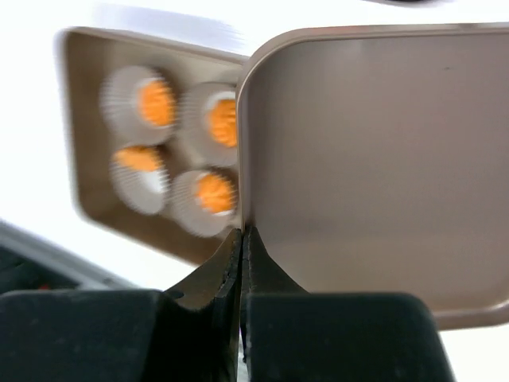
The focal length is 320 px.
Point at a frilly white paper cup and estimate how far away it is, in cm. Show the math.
Position in the image: (124, 83)
Edges: (137, 66), (137, 144)
Span in the image = 144 - 66 = 78 px
Actual span ≈ 7.3 cm
Depth = focal length · actual span / span in the image = 320 · 7.3 / 78 = 29.9 cm
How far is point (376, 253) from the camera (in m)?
0.163
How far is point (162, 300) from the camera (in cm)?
3.4
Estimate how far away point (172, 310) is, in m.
0.038
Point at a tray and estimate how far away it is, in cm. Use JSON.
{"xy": [374, 131], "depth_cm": 13.3}
